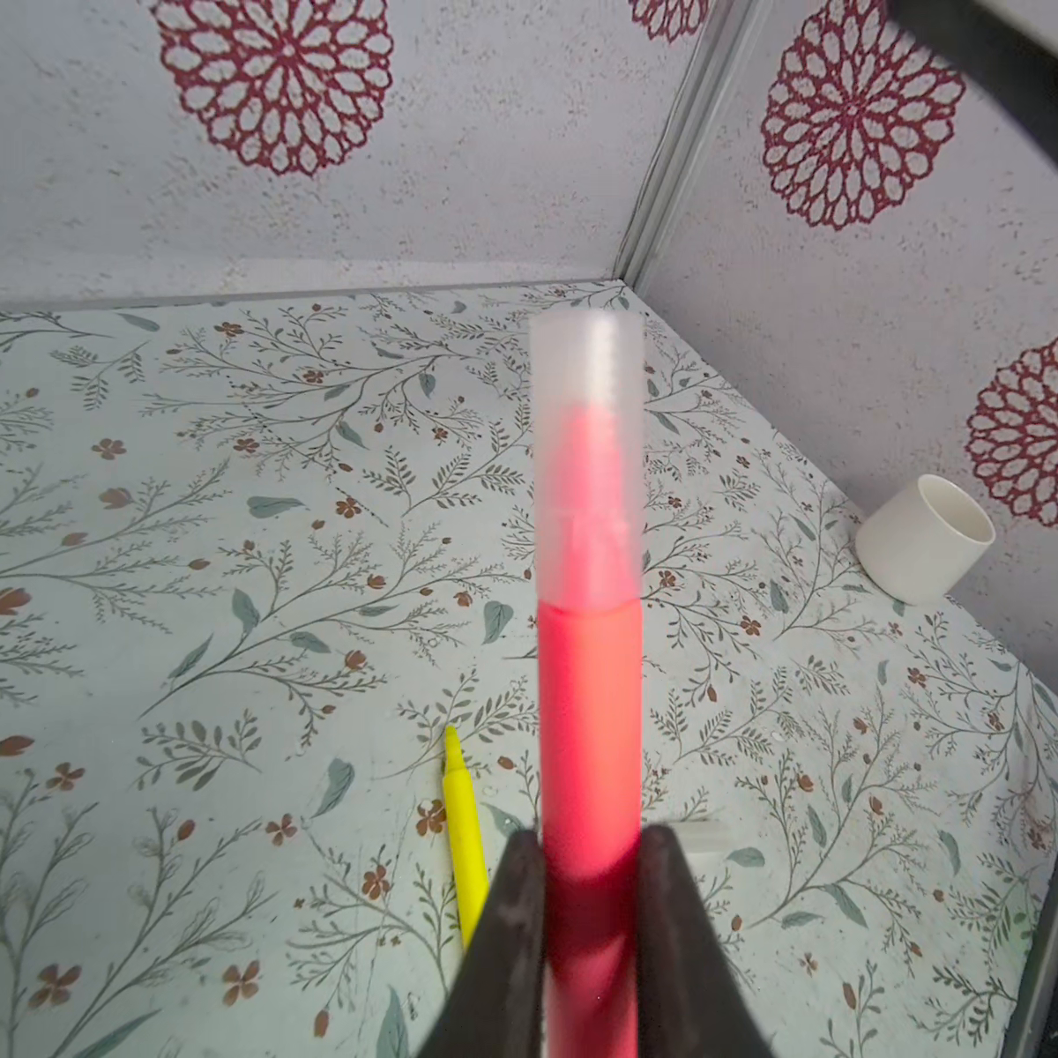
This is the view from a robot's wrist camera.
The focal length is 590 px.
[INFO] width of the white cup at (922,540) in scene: 118 mm
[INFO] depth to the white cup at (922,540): 530 mm
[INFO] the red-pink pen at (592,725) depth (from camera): 83 mm
